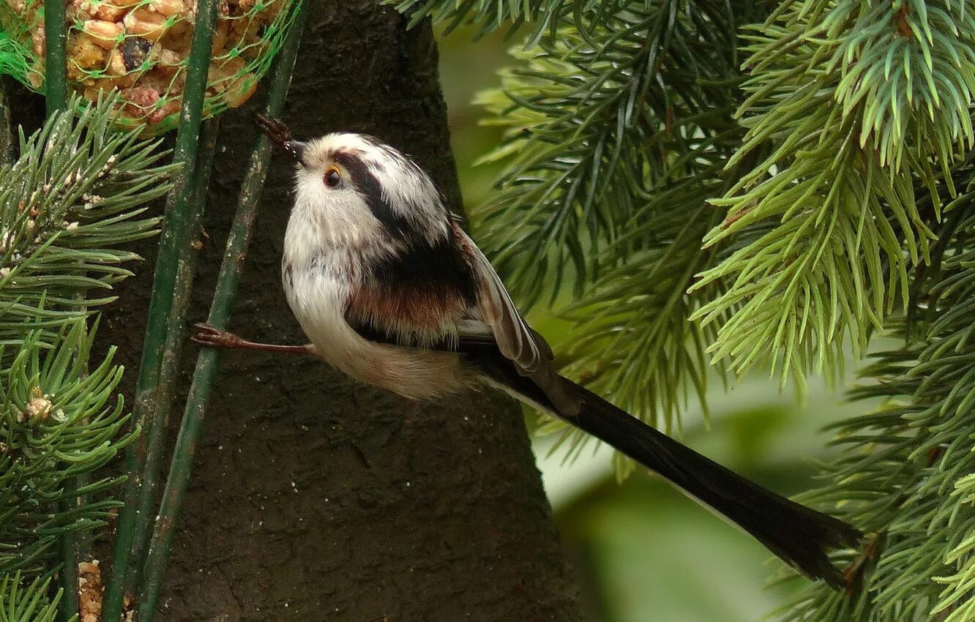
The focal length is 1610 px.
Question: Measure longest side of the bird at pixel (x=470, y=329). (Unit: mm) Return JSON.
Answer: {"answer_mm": 145}

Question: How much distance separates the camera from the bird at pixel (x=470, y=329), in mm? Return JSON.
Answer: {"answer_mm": 318}

